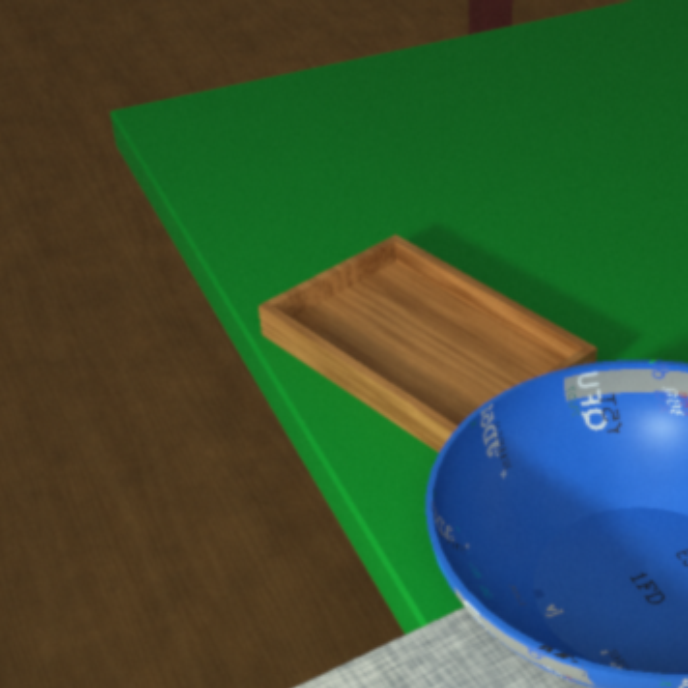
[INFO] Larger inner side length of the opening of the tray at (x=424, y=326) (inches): 5.2
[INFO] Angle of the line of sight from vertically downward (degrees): 54
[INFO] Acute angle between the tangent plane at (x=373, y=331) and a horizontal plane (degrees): 0
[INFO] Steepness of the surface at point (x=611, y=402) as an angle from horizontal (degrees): 58
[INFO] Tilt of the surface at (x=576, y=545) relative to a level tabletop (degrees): 0
